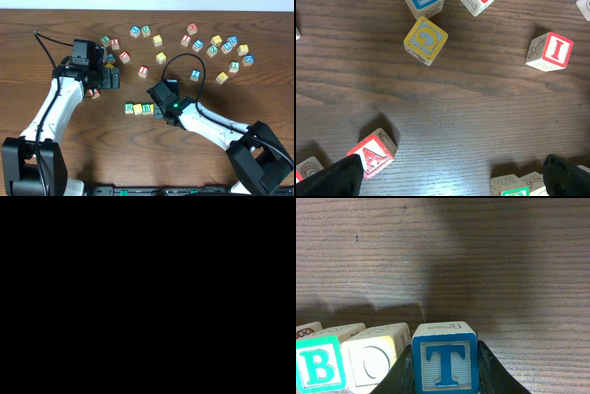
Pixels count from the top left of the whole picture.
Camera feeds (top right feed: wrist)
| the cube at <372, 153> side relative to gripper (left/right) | left |
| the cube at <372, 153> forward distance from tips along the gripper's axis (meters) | 0.05 |
